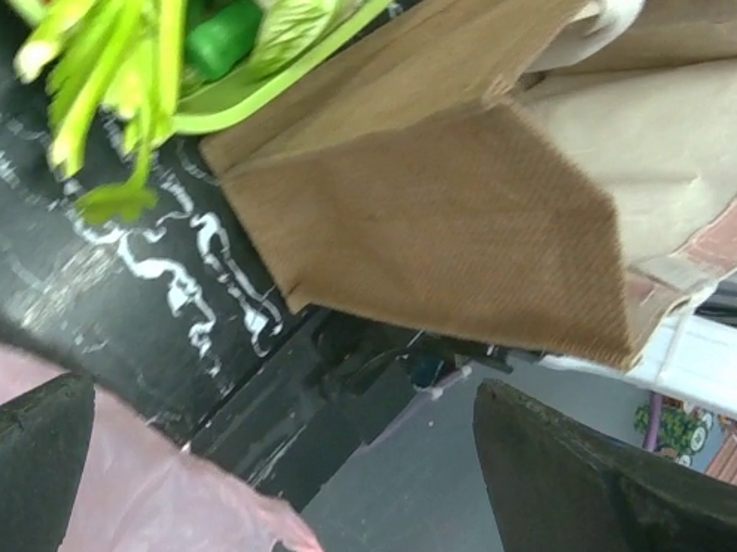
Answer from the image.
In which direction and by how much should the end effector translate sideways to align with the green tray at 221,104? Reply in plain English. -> Centering the tool tip on the green tray at 221,104 calls for a sideways translation of 35 mm left.
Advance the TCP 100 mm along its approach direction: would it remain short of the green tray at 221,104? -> yes
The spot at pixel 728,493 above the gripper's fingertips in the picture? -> No.
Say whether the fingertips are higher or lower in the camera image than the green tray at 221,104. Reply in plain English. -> The fingertips are lower in the camera image.
